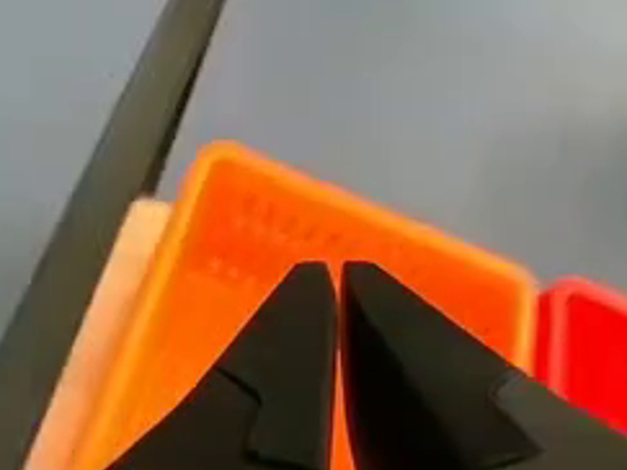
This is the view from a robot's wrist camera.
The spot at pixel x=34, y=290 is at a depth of 32.7 cm.
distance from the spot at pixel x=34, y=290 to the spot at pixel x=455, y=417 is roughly 28.5 cm
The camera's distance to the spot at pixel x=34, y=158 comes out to 35.4 cm.
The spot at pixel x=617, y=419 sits 32.7 cm from the camera.
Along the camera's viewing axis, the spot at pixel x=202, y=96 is 40.1 cm out.
